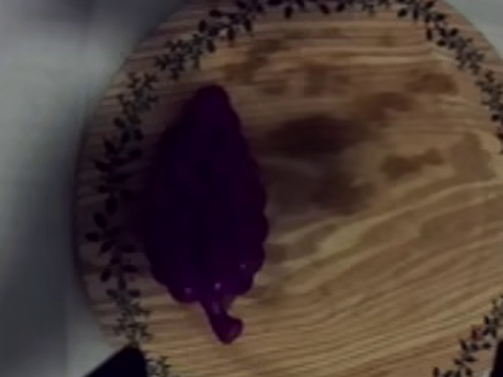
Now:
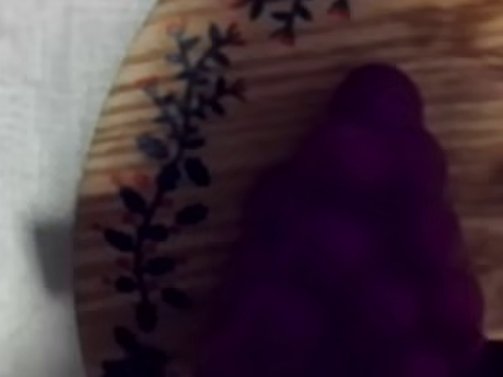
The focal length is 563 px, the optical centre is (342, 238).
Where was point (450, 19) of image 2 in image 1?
[241, 69]
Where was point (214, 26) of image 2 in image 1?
[146, 73]
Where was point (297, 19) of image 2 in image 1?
[178, 71]
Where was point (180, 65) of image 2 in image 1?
[132, 89]
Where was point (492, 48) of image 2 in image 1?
[260, 80]
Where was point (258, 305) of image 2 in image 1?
[168, 166]
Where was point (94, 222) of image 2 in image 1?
[91, 157]
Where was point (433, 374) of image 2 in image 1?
[237, 187]
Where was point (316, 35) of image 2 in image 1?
[187, 77]
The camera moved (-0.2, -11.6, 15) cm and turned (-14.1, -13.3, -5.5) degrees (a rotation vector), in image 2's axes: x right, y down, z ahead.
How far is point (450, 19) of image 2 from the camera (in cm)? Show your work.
Same point in image 1: (241, 69)
Lens distortion: too large to triangulate
Estimated depth ≈ 12.0 cm
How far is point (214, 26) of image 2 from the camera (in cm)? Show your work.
Same point in image 1: (146, 73)
Lens distortion: too large to triangulate
Estimated depth ≈ 11.3 cm
